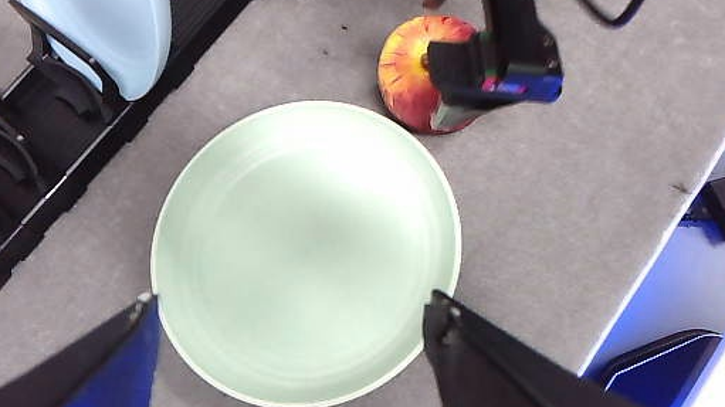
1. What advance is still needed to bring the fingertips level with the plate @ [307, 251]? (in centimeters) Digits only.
27
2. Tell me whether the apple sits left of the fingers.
Nope
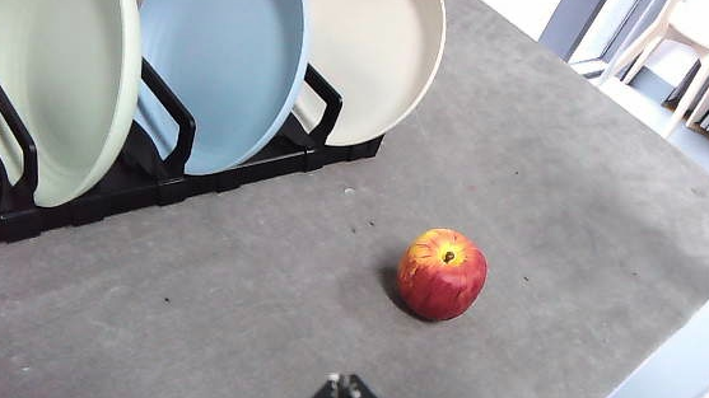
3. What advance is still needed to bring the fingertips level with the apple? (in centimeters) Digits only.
32
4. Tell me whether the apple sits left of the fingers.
Nope
